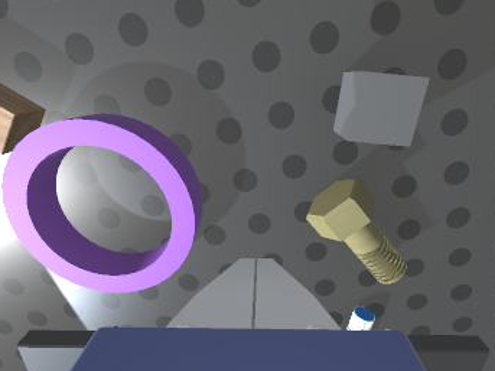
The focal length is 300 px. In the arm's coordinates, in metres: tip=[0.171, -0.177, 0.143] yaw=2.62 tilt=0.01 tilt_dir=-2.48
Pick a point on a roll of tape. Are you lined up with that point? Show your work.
Roll of tape: pixel (61, 237)
Going straight down, the gripper lands at: (258, 214)
Offset right in the picture ≈ -0.116 m
Offset up in the picture ≈ -0.010 m
Picture right, in the arm's axes = (cos(yaw), sin(yaw)) = (cos(2.62), sin(2.62)) = (-0.867, 0.498)
Picture up, in the arm's axes = (-sin(yaw), cos(yaw)) = (-0.498, -0.867)
Move = offset right × picture right + offset up × picture up = -0.116 × (-0.867, 0.498) + (-0.010) × (-0.498, -0.867) = (0.106, -0.049) m
Goal = tip + move = (0.171, -0.177) + (0.106, -0.049) = (0.277, -0.226) m
Distance to move = √(0.106² + (-0.049)²) = 0.117 m
Lined up (within 0.02 m)? 0.117 ≥ 0.02, so no
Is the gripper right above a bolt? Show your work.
Bolt: pixel (349, 215)
Going straight down, the gripper lands at: (258, 214)
Offset right in the picture ≈ 0.046 m
Offset up in the picture ≈ 0.014 m
Picture right, in the arm's axes = (cos(yaw), sin(yaw)) = (cos(2.62), sin(2.62)) = (-0.867, 0.498)
Picture up, in the arm's axes = (-sin(yaw), cos(yaw)) = (-0.498, -0.867)
Move = offset right × picture right + offset up × picture up = 0.046 × (-0.867, 0.498) + 0.014 × (-0.498, -0.867) = (-0.047, 0.011) m
Goal = tip + move = (0.171, -0.177) + (-0.047, 0.011) = (0.124, -0.166) m
Distance to move = √((-0.047)² + 0.011²) = 0.048 m
Lined up (within 0.02 m)? 0.048 ≥ 0.02, so no
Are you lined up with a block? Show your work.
Block: pixel (380, 107)
Going straight down, the gripper lands at: (258, 214)
Offset right in the picture ≈ 0.054 m
Offset up in the picture ≈ 0.065 m
Picture right, in the arm's axes = (cos(yaw), sin(yaw)) = (cos(2.62), sin(2.62)) = (-0.867, 0.498)
Picture up, in the arm's axes = (-sin(yaw), cos(yaw)) = (-0.498, -0.867)
Move = offset right × picture right + offset up × picture up = 0.054 × (-0.867, 0.498) + 0.065 × (-0.498, -0.867) = (-0.079, -0.029) m
Goal = tip + move = (0.171, -0.177) + (-0.079, -0.029) = (0.092, -0.206) m
Distance to move = √((-0.079)² + (-0.029)²) = 0.084 m
Lined up (within 0.02 m)? 0.084 ≥ 0.02, so no
